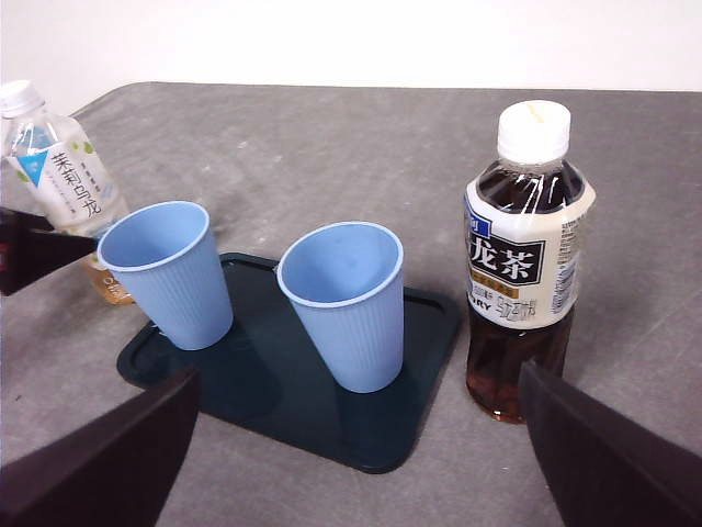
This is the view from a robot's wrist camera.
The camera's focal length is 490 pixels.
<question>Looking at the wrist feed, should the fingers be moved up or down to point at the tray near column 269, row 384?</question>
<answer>down</answer>
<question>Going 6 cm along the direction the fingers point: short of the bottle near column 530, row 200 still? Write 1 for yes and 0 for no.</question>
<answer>1</answer>
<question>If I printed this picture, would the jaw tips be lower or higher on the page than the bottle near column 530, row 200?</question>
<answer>lower</answer>
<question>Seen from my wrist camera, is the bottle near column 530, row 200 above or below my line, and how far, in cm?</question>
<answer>up 1.7 cm</answer>
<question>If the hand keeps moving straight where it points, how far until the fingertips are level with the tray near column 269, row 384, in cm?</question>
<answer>21.8 cm</answer>
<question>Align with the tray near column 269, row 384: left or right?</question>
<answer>left</answer>
